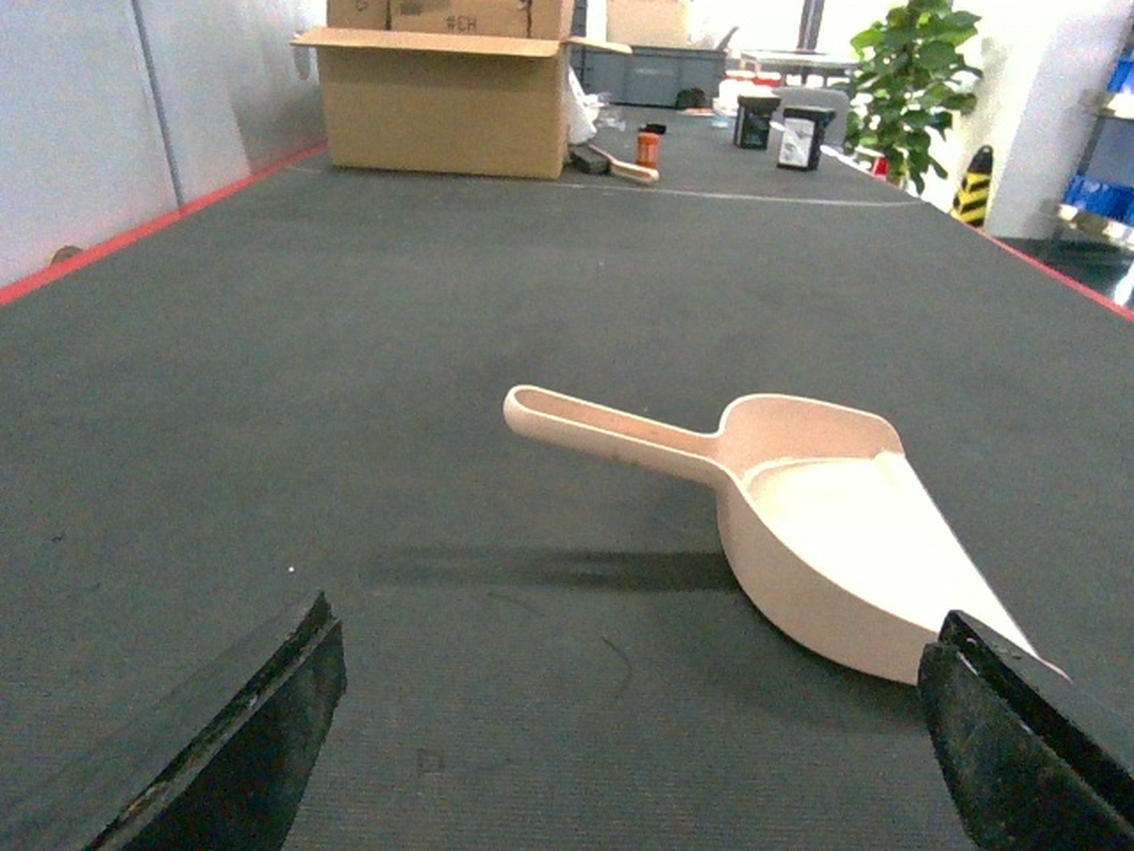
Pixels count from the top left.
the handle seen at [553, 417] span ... 12 centimetres
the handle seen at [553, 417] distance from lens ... 37 centimetres
